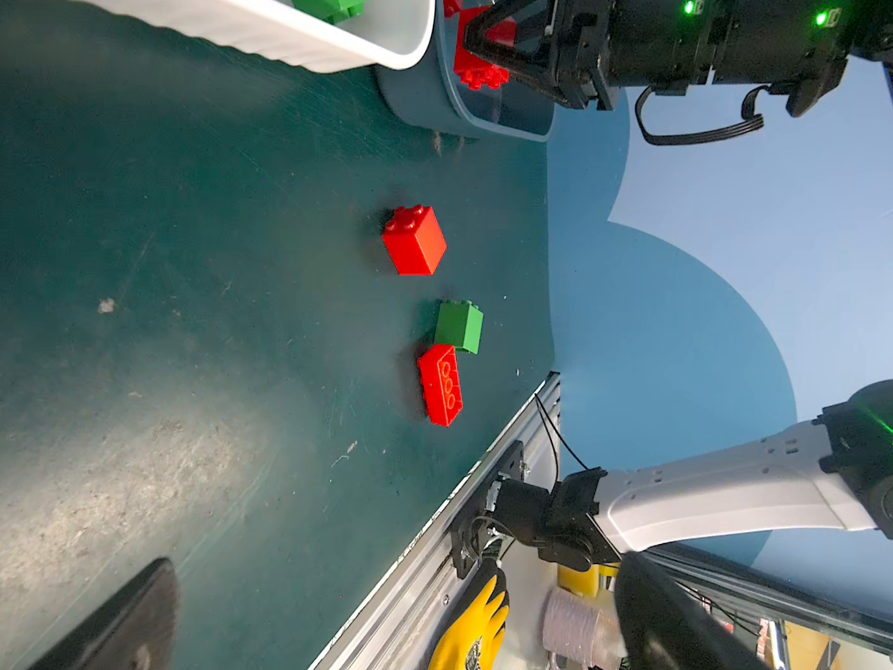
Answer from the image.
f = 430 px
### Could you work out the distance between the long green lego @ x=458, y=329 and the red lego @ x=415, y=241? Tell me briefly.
The straight-line distance between the long green lego @ x=458, y=329 and the red lego @ x=415, y=241 is 11 cm.

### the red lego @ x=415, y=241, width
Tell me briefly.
Edge to edge, the red lego @ x=415, y=241 spans 4 cm.

